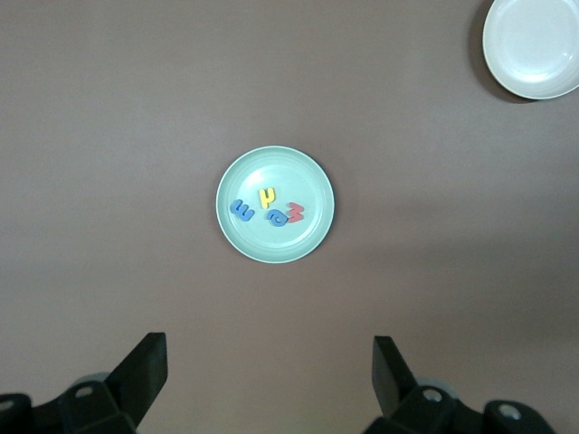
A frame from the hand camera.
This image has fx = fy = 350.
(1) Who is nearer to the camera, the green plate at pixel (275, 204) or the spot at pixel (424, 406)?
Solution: the spot at pixel (424, 406)
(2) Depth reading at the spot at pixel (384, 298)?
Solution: 64.3cm
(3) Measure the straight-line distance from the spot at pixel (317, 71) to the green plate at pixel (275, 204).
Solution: 23.5cm
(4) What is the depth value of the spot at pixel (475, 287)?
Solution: 63.9cm
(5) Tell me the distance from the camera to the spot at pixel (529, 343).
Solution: 65.3cm
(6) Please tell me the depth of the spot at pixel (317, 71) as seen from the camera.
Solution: 58.8cm
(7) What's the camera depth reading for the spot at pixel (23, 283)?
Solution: 64.6cm
